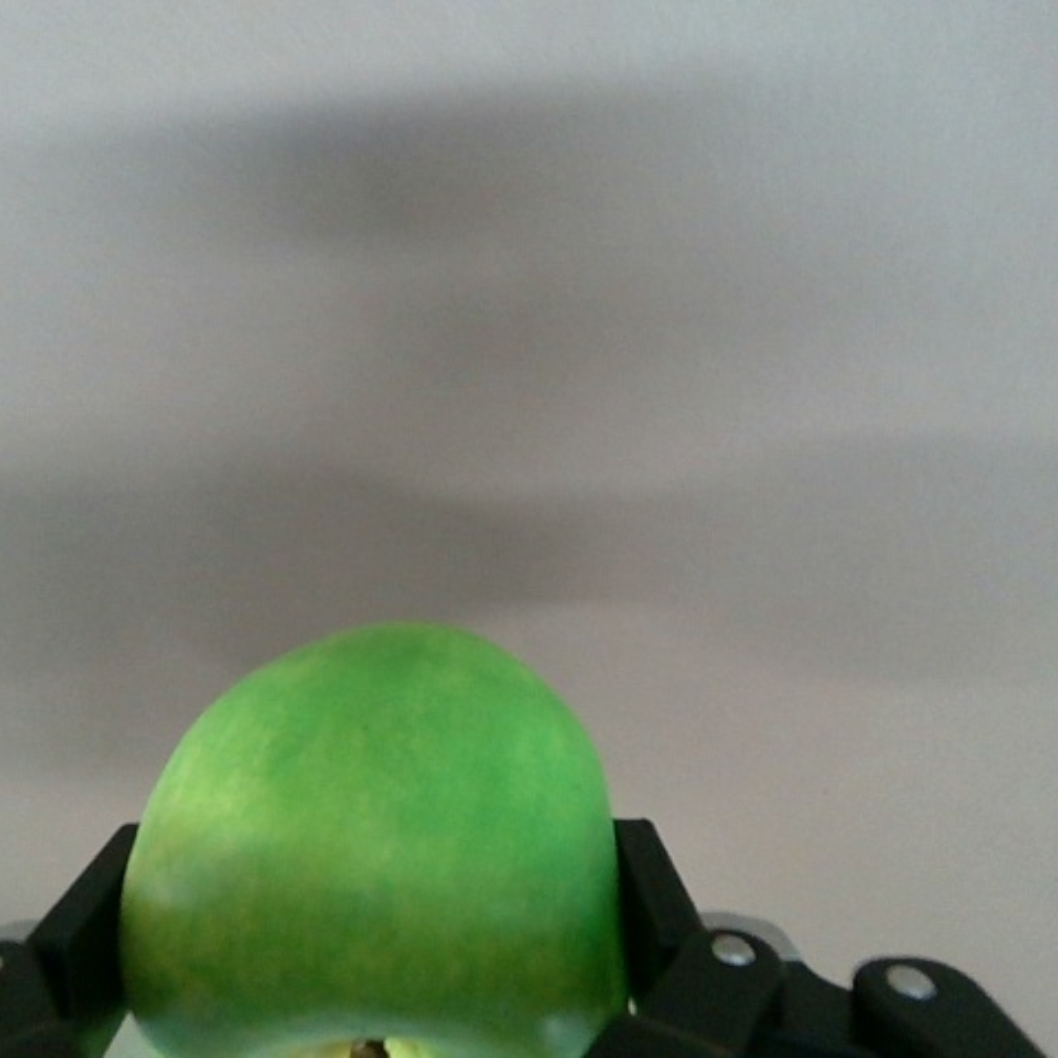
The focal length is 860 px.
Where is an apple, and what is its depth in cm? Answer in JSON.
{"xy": [373, 871], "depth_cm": 11.4}
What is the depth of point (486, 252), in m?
0.22
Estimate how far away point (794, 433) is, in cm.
22.9
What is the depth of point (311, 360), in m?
0.24
